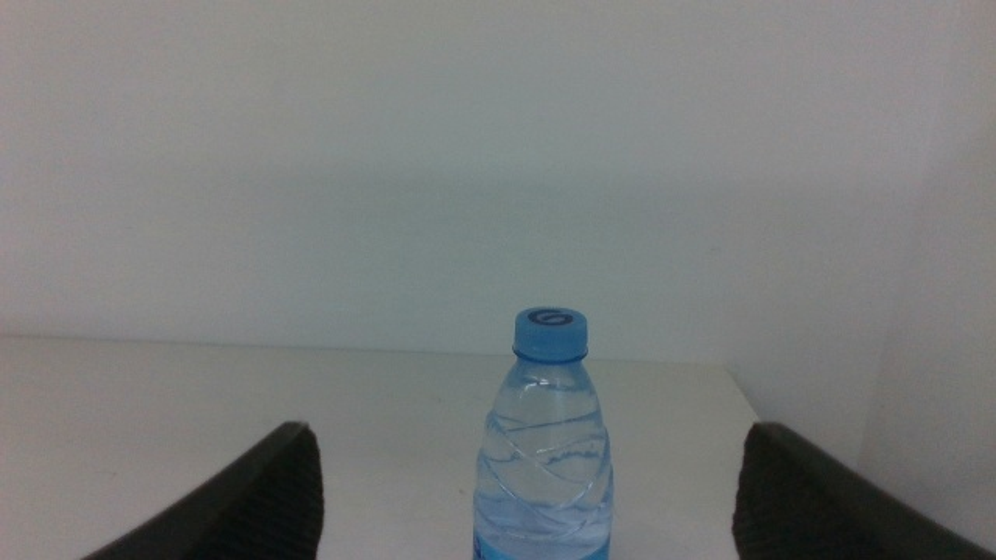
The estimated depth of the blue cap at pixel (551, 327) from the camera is 29.8 centimetres.
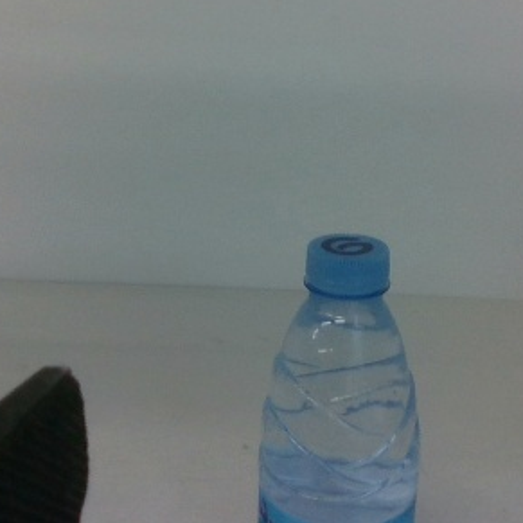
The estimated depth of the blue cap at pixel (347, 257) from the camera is 29.7 centimetres.
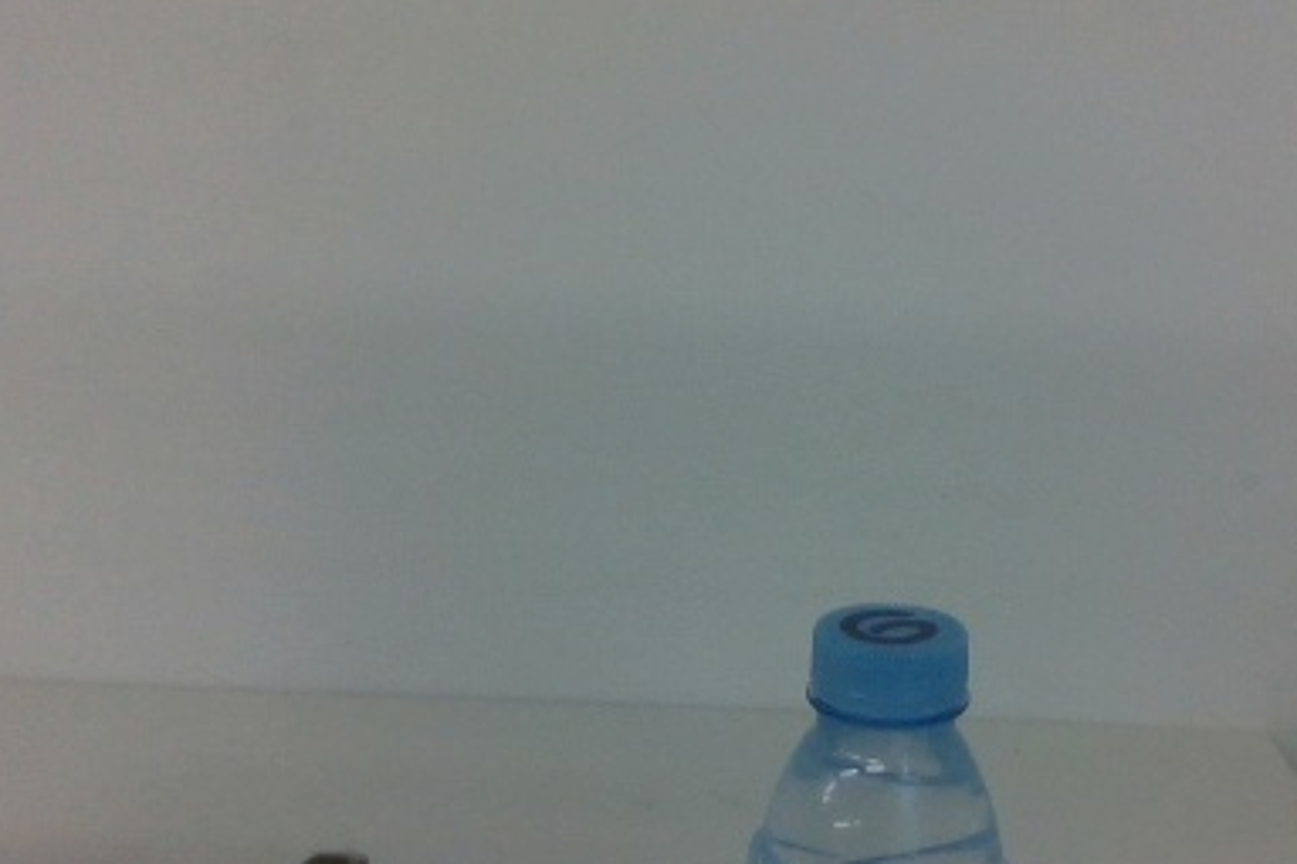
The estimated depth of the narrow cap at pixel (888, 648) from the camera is 29.8 centimetres.
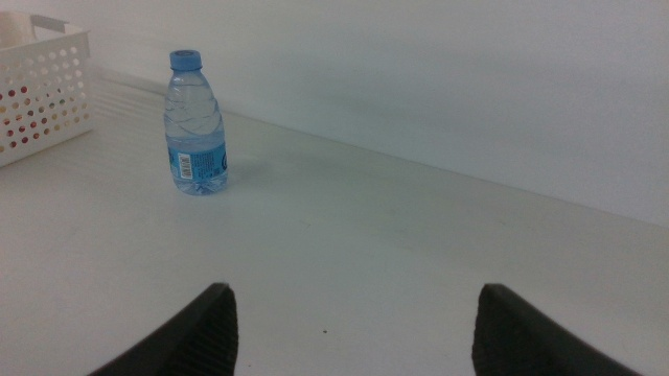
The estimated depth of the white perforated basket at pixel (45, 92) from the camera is 61.3 centimetres.
